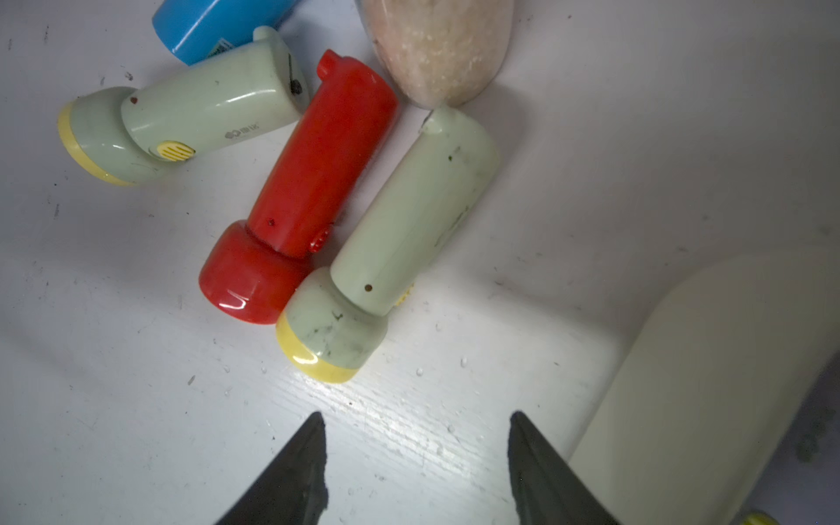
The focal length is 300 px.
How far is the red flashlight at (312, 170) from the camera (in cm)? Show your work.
True size: about 12.0 cm
Opposite edges: (230, 314), (370, 69)
Apparent size = sqrt((370 - 230)^2 + (314 - 69)^2) = 282 px
Depth = focal length * true size / apparent size = 300 * 12.0 / 282 = 12.8 cm
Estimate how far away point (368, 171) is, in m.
0.16
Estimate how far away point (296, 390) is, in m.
0.18
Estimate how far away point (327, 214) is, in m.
0.14
